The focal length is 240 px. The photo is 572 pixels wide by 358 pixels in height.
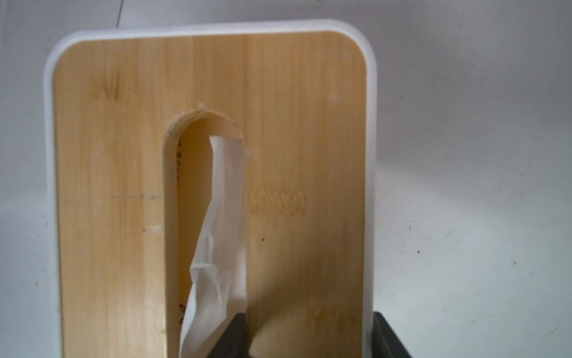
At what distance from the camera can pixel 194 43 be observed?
0.087 m

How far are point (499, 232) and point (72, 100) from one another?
25.6 cm

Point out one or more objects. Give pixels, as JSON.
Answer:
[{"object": "tissue paper", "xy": [216, 236]}]

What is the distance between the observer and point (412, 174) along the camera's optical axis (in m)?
0.167

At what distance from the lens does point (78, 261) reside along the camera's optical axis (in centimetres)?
9.4

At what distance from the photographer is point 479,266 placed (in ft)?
0.557

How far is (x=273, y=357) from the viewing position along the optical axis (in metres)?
0.073

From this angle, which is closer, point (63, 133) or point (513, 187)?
point (63, 133)

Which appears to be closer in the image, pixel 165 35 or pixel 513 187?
pixel 165 35

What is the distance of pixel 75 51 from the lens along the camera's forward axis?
0.092 meters

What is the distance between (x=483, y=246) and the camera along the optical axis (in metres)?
0.168

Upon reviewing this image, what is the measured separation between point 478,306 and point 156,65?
253 millimetres

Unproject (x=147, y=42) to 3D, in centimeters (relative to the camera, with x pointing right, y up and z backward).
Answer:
(-4.8, 4.4, -8.9)

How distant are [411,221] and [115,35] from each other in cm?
19.0

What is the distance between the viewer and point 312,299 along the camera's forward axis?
72 millimetres

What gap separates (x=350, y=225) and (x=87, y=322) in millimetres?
103

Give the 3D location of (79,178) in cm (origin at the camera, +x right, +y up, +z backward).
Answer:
(-7.5, 0.0, -9.3)

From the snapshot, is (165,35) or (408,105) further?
(408,105)
